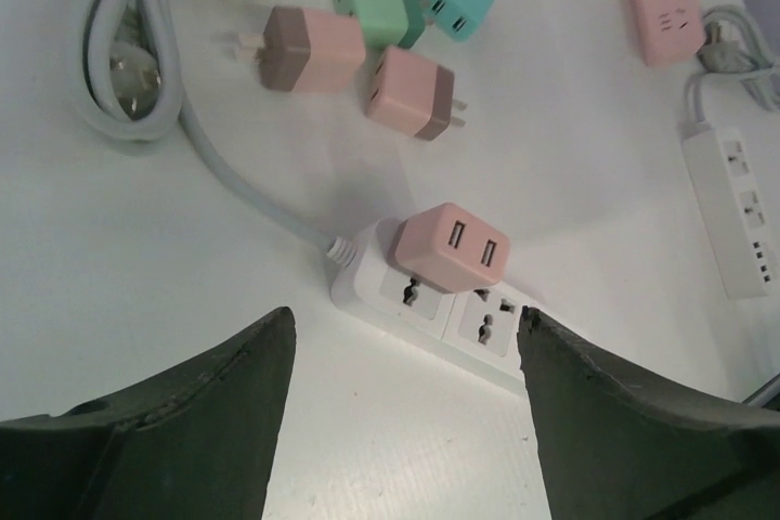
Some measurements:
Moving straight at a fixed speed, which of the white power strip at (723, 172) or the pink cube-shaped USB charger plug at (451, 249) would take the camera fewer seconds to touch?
The pink cube-shaped USB charger plug.
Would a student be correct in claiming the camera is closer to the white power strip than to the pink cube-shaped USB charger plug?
No.
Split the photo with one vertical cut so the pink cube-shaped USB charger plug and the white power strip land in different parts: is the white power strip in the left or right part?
Right.
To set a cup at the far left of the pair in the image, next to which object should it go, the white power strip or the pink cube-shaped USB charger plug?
The pink cube-shaped USB charger plug.
